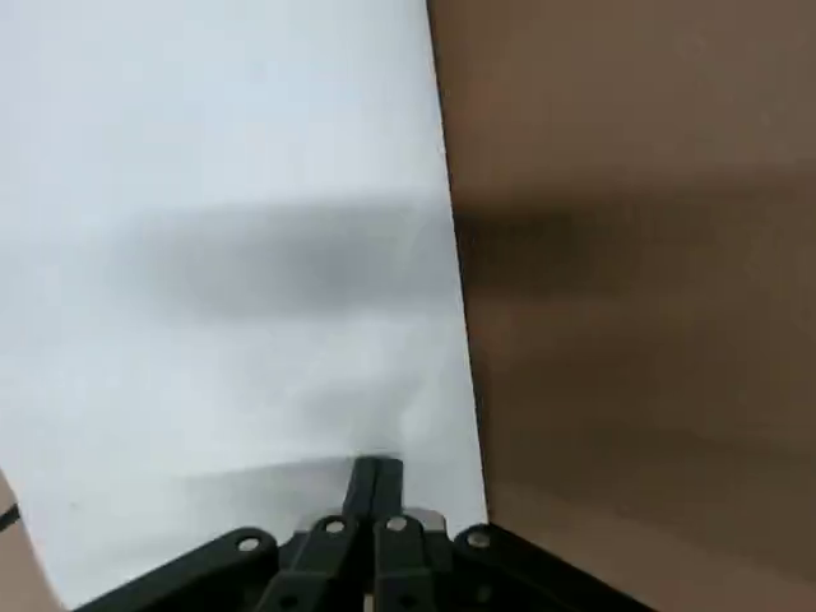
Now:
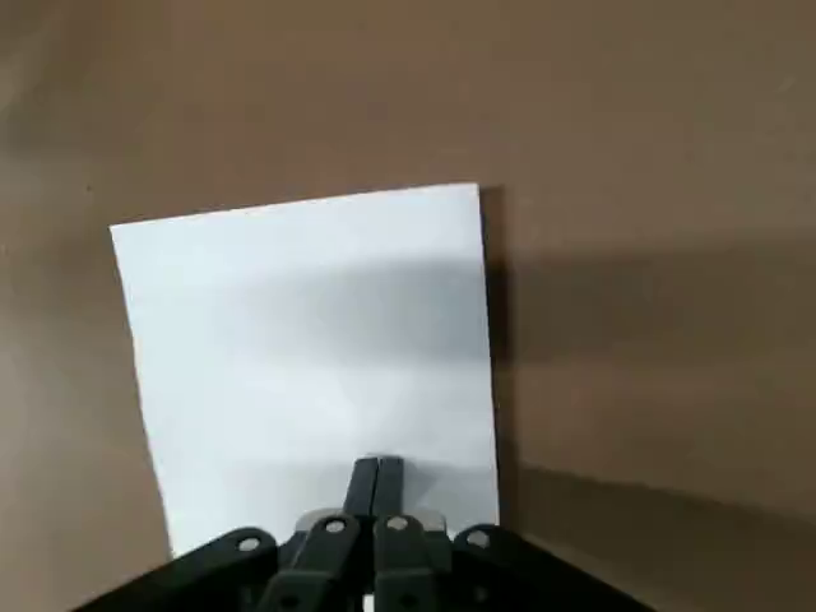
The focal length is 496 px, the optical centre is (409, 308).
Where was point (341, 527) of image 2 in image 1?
on the gripper
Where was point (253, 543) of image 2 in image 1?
on the gripper
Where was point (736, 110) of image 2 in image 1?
out of view
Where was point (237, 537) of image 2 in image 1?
on the gripper
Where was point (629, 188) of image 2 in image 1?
out of view
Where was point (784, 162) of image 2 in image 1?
out of view
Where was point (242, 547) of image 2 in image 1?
on the gripper
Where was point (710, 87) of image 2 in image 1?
out of view
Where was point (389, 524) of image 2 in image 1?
on the gripper
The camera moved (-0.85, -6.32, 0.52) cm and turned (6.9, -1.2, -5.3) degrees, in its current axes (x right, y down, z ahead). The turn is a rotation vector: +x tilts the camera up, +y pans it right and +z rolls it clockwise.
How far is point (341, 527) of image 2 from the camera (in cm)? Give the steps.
Same point in image 1: it moves with the camera, so can't triangulate
Estimated depth: about 10.8 cm
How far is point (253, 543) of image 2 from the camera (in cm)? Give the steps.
Same point in image 1: it moves with the camera, so can't triangulate
Estimated depth: about 10.2 cm
